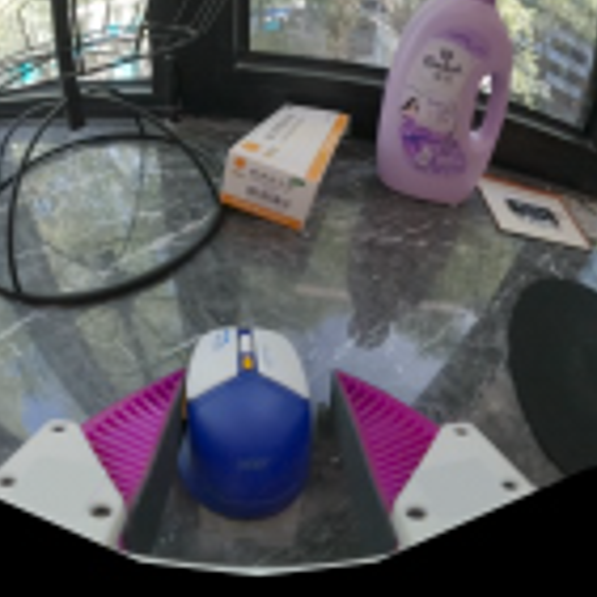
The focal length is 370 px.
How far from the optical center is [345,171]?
0.38 m

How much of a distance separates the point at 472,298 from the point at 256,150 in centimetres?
21.1

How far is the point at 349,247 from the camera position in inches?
11.77

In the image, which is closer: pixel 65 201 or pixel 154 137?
pixel 65 201

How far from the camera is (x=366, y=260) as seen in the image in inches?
11.43

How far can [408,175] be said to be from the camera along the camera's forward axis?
0.34 m

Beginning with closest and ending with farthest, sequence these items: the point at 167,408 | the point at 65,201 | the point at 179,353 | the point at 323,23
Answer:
the point at 167,408 < the point at 179,353 < the point at 65,201 < the point at 323,23

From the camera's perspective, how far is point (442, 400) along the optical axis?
0.21 metres

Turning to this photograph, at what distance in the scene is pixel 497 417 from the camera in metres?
0.21

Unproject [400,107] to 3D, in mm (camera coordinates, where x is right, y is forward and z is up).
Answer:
(98, 298, 169)

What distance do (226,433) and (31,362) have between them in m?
0.15

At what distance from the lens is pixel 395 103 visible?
29.9 cm

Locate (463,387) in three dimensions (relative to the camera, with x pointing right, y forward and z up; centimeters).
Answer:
(10.9, 22.2, -6.1)

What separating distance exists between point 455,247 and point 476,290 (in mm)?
51

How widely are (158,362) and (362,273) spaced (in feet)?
0.53

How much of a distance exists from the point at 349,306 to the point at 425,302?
0.198 feet

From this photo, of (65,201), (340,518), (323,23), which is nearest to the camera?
(340,518)

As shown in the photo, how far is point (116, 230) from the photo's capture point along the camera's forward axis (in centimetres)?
27.8

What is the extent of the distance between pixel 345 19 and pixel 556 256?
1.214 ft

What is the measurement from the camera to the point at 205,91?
1.263 ft

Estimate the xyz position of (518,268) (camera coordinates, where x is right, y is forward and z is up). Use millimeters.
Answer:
(210, 306, 19)

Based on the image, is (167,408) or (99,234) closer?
(167,408)

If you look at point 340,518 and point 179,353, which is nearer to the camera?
point 340,518
